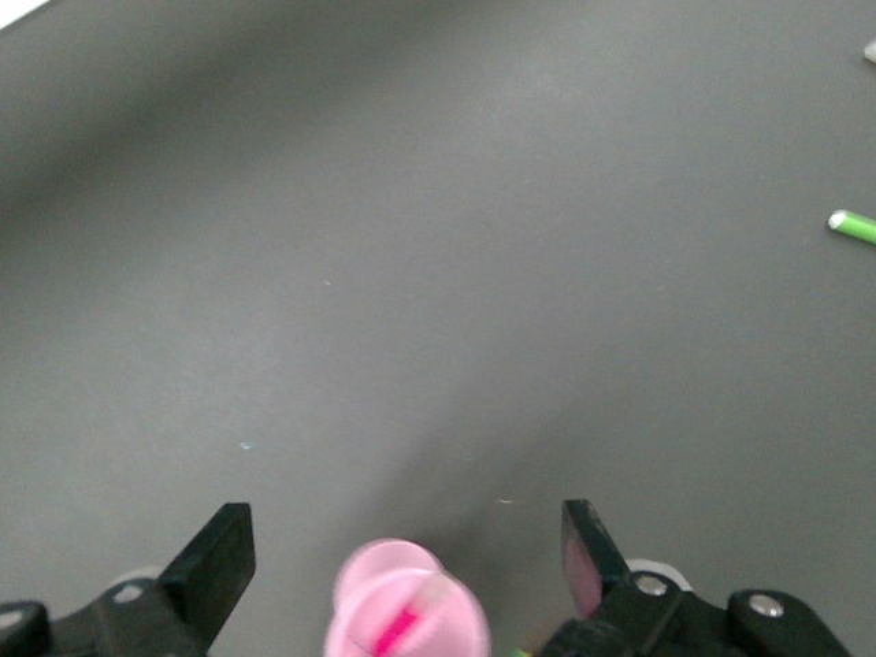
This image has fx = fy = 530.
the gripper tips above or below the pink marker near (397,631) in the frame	above
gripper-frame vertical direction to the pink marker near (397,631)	down
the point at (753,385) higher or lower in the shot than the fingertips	higher
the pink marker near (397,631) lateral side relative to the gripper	left
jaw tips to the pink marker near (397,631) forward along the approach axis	0.148 metres
